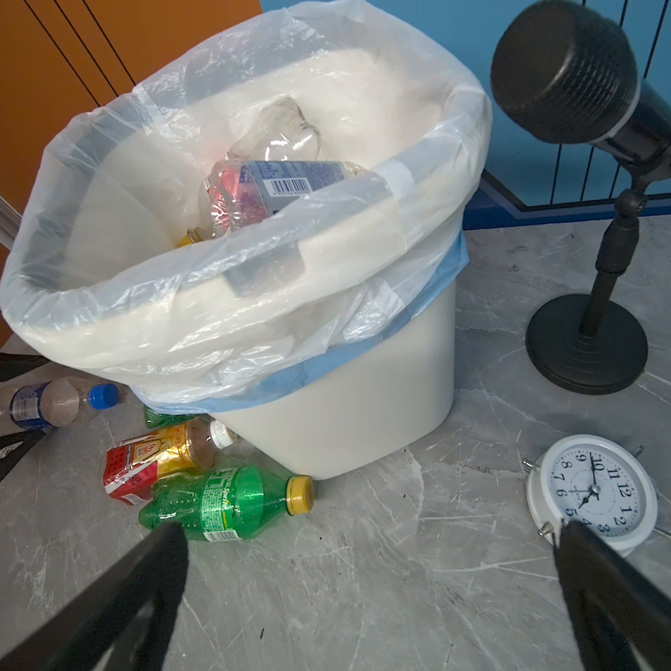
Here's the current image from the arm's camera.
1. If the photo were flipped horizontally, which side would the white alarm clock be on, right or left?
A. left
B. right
A
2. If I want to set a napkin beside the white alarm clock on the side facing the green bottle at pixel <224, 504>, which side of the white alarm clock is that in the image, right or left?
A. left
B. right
A
